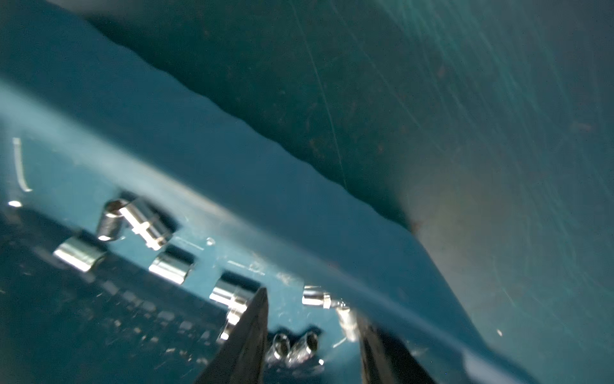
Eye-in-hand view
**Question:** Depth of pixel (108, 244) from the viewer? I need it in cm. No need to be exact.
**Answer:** Around 13 centimeters.

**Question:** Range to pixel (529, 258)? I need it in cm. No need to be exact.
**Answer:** 11 centimeters or so.

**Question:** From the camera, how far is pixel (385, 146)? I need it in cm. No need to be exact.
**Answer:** Roughly 9 centimeters from the viewpoint.

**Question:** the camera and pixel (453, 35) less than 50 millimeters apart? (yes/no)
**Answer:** no

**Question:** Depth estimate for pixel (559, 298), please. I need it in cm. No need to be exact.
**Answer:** 12 centimeters or so.

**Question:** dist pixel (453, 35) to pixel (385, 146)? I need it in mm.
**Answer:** Close to 42 millimeters.

